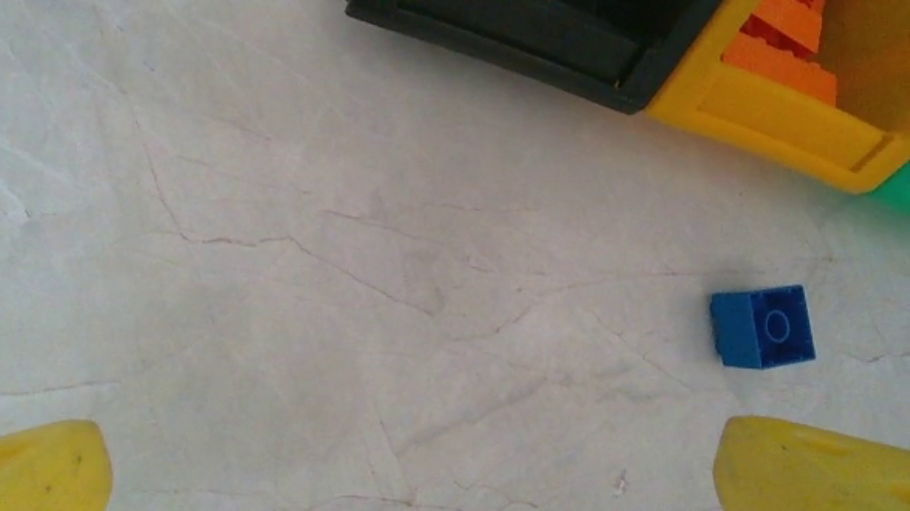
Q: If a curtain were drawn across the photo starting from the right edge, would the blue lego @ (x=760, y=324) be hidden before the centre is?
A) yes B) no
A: A) yes
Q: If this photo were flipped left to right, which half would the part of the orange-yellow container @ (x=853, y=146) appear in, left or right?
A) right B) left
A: B) left
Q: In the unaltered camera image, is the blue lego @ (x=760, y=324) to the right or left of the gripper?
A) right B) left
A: A) right
